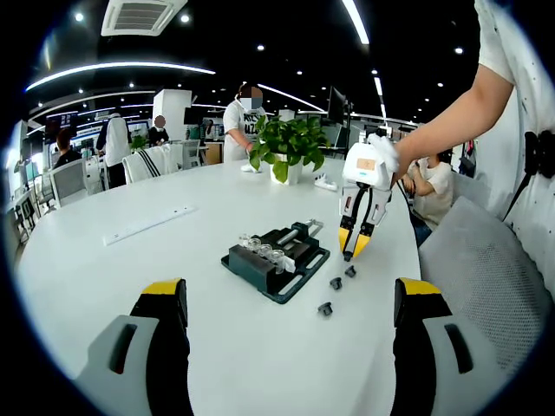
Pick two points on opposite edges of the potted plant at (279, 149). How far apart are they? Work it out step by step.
Real size ≈ 29.5 cm
Opposite edges: (251, 149), (321, 151)
Apparent size = sqrt((321 - 251)^2 + (151 - 149)^2) = 70 px
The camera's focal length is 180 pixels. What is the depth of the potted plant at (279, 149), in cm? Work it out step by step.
Depth = focal length * real size / apparent size = 180 * 29.5 / 70 = 75.9 cm
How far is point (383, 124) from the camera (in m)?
4.838
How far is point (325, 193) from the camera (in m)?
0.701
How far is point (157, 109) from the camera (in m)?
3.850
